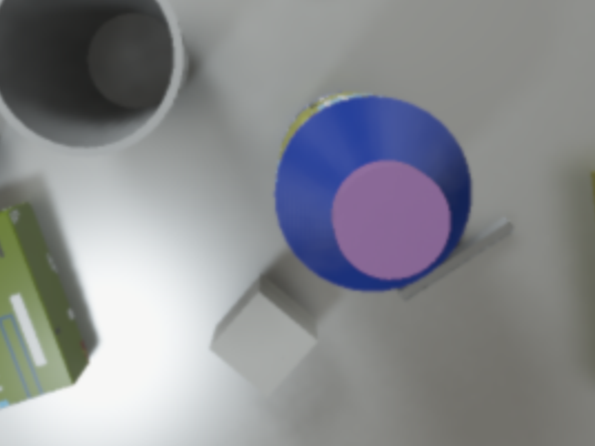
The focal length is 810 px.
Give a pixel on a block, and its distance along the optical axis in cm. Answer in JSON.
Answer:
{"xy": [265, 336], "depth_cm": 35.1}

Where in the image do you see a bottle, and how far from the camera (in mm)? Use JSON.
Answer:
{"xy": [378, 198], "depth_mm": 211}

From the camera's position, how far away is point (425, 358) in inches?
15.30

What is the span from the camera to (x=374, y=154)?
23.2cm

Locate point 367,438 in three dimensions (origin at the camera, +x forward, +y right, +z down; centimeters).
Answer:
(39.5, 3.4, 10.4)

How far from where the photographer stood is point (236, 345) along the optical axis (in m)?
0.352

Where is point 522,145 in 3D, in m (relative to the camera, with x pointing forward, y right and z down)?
(0.371, 0.102, -0.035)

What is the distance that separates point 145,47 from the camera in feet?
1.176

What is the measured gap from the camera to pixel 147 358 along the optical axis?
0.388 meters

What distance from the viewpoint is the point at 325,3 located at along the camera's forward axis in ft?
1.180

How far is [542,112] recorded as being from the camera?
369mm

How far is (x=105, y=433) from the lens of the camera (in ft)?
1.293
